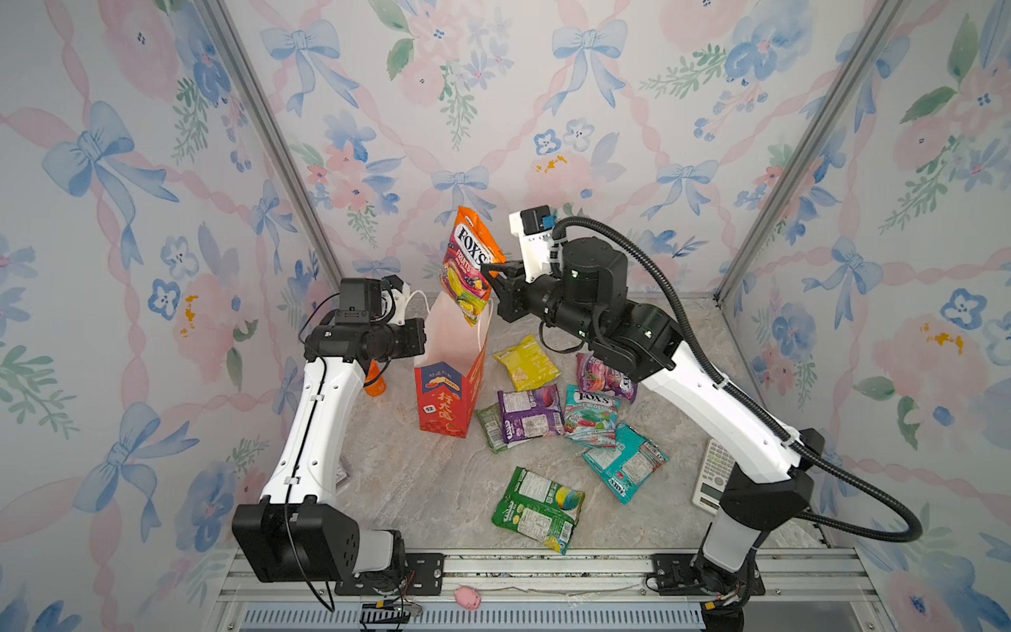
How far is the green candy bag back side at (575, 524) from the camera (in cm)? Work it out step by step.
Opposite edges: (565, 555), (585, 494)
True size ≈ 12.6 cm
Size in the image = √((585 - 565)² + (555 - 494)²) = 64 px
Focal length ≈ 390 px
Depth = focal length · true size / size in the image = 390 · 12.6 / 64 = 76.8 cm
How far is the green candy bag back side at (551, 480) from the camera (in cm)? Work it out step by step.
Opposite edges: (517, 466), (585, 494)
True size ≈ 15.6 cm
Size in the image = √((585 - 517)² + (494 - 466)²) = 74 px
Depth = focal length · true size / size in the image = 390 · 15.6 / 74 = 82.2 cm
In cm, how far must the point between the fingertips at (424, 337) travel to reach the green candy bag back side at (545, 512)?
43.1
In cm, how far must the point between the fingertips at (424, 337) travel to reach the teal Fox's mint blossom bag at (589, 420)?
43.0
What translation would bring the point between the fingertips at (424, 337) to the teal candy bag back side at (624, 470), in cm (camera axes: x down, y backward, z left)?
28.9, -6.6, -42.0
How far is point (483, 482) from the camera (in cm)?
87.2
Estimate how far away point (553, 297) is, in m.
0.497
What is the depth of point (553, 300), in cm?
49.7
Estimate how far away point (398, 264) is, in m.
1.185
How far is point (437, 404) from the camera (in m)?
0.852
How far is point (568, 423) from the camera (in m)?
0.927
